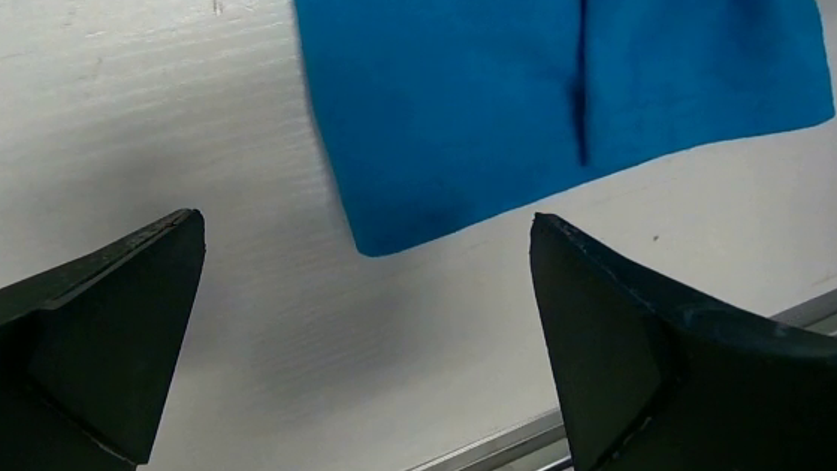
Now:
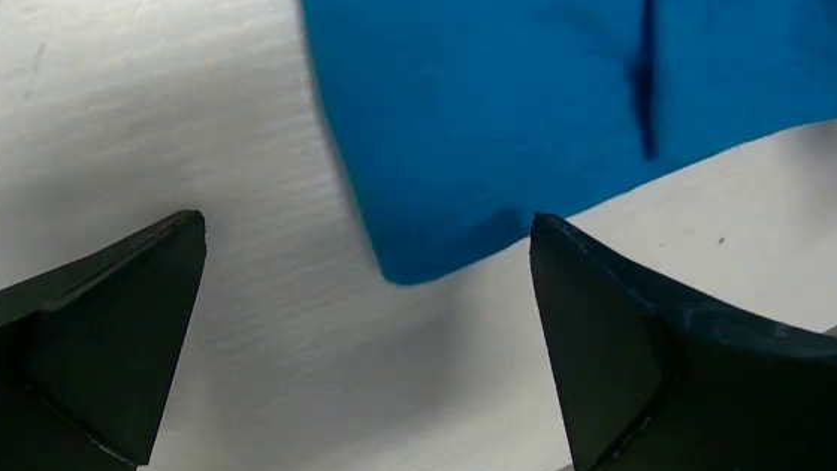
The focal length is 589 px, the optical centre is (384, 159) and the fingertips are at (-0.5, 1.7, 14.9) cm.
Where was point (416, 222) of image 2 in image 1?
[385, 206]
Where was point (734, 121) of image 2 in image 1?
[656, 136]
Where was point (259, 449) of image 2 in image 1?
[254, 392]
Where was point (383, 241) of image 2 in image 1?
[358, 222]
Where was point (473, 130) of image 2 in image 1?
[434, 135]
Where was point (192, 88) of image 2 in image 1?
[211, 95]
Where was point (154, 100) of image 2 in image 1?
[182, 103]
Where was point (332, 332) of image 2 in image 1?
[315, 295]
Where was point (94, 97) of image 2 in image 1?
[136, 99]
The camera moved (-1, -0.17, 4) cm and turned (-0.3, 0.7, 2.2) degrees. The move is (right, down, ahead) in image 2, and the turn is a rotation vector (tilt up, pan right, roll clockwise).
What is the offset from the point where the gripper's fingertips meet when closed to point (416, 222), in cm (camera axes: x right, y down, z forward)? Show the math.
Match in image 1: (385, 206)
Lens distortion: small
Without the rotation = (385, 206) rotated by (0.3, -0.7, -2.2) degrees = (380, 203)
Parallax in x = 380 - 416 = -36 px
Pixels from centre = 380 - 384 = -4 px
Depth = (focal length × move right - pixels from centre × move ahead) / parallax = (589 × (-1) - (-4) × 4) / (-36) = (-589 - (-16)) / (-36) = -573 / (-36) = 15.9 cm
Right of the camera = (x - centre x) × depth / focal length = (416 - 384) × 15.9 / 589 = 0.9 cm
Down from the camera = (y - centre y) × depth / focal length = (222 - 159) × 15.9 / 589 = 1.7 cm
Offset = (right, down, depth) - fingertips = (0.9, 1.7, 15.9) - (-0.5, 1.7, 14.9) = (1.4, 0.0, 1.0) cm
If I closed now, would that point be between the fingertips? maybe
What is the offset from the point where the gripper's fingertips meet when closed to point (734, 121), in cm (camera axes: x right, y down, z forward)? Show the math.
Match in image 1: (656, 136)
Lens distortion: small
Without the rotation = (656, 136) rotated by (0.3, -0.7, -2.2) degrees = (646, 123)
Parallax in x = 646 - 734 = -88 px
Pixels from centre = 646 - 384 = 262 px
Depth = (focal length × move right - pixels from centre × move ahead) / parallax = (589 × (-1) - 262 × 4) / (-88) = (-589 - 1048) / (-88) = -1637 / (-88) = 18.6 cm
Right of the camera = (x - centre x) × depth / focal length = (734 - 384) × 18.6 / 589 = 11.1 cm
Down from the camera = (y - centre y) × depth / focal length = (121 - 159) × 18.6 / 589 = -1.2 cm
Offset = (right, down, depth) - fingertips = (11.1, -1.2, 18.6) - (-0.5, 1.7, 14.9) = (11.6, -2.9, 3.7) cm
If I closed now, would that point be between the fingertips? no
